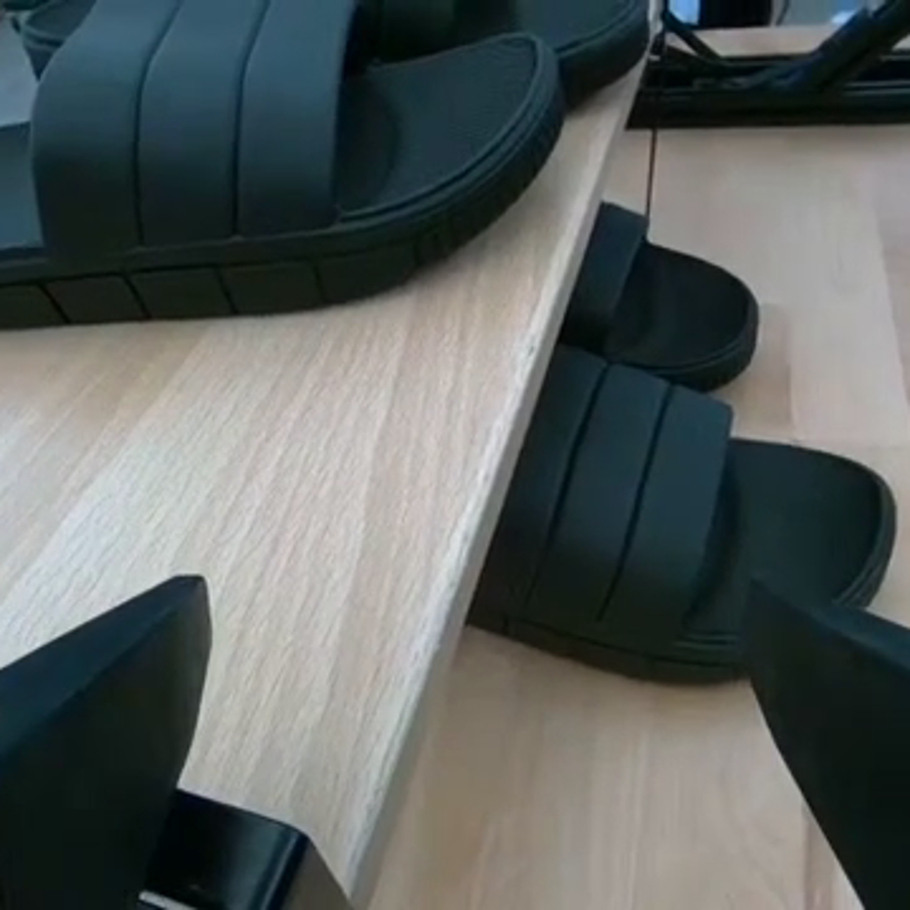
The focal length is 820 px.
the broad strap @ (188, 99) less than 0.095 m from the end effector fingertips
No.
